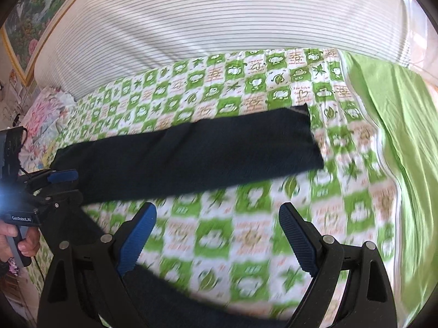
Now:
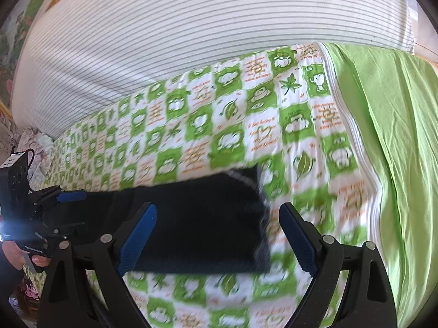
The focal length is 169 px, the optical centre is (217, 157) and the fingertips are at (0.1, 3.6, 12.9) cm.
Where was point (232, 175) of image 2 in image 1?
[290, 108]
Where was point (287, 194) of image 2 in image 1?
[323, 127]
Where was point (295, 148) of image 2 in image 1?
[324, 104]
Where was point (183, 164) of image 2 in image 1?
[244, 106]
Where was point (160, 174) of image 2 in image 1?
[222, 113]
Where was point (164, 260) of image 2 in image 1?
[231, 170]
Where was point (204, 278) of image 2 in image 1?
[268, 184]
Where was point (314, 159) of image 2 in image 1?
[336, 112]
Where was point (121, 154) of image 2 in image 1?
[173, 102]
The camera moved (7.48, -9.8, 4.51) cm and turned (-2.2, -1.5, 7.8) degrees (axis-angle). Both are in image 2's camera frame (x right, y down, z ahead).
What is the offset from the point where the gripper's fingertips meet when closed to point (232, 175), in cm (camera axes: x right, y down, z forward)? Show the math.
In image 1: (290, 108)
Lens distortion: too large to triangulate
Depth ~ 14.7 cm
Right of the camera = (x - centre x) * depth / focal length = (232 - 217) * 14.7 / 169 = 1.3 cm
Down from the camera = (y - centre y) * depth / focal length = (175 - 157) * 14.7 / 169 = 1.6 cm
Offset = (right, down, depth) - fingertips = (1.3, 1.6, 14.7) - (0.1, 3.6, 12.9) = (1.2, -2.0, 1.8) cm
If I closed now, would that point be between the fingertips? no
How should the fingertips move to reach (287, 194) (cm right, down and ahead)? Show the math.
In image 1: (323, 127)
Lens distortion: too large to triangulate
Depth ~ 13.8 cm
Right of the camera ~ 6.2 cm
Down from the camera ~ 3.3 cm
Offset = (right, down, depth) - fingertips = (6.2, 3.3, 13.8) - (0.1, 3.6, 12.9) = (6.1, -0.3, 0.9) cm
If I closed now, would that point be between the fingertips? no
